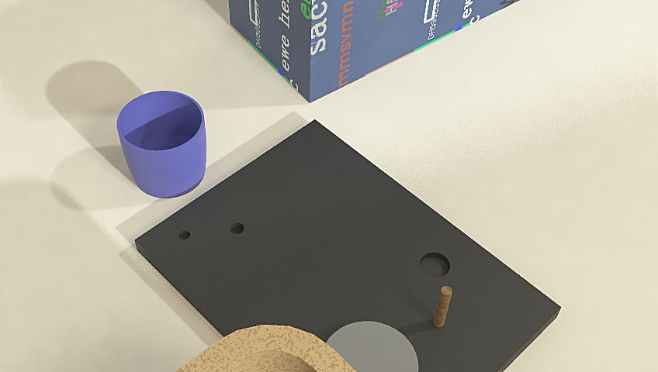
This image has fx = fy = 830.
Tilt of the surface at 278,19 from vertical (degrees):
0
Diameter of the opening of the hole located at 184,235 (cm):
0.5
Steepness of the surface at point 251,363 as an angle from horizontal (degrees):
90
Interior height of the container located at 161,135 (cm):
2.8
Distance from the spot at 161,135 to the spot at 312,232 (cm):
9.8
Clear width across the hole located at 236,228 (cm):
0.7
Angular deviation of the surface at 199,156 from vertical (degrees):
2
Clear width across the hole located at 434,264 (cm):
1.4
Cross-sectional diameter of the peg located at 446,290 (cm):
0.5
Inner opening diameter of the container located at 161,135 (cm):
3.8
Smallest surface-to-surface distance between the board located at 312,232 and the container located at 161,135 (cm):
1.0
